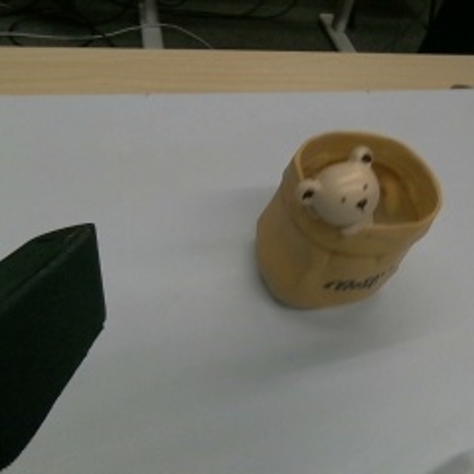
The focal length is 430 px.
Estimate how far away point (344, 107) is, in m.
0.376
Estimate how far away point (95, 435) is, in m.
0.190
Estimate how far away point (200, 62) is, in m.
0.409
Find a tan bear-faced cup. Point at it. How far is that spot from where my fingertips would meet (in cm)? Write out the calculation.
Where the fingertips would meet: at (312, 244), depth ≈ 11.2 cm
Tan bear-faced cup: at (340, 228), depth ≈ 18.5 cm
Forward = object depth - fingertip depth = 18.5 - 11.2 = 7.3 cm
Right of the fingertips ≈ 1.9 cm
Down from the fingertips ≈ -0.6 cm
Total distance = √(forward² + right² + down²) = √(7.3² + 1.9² + (-0.6)²) = 7.6 cm
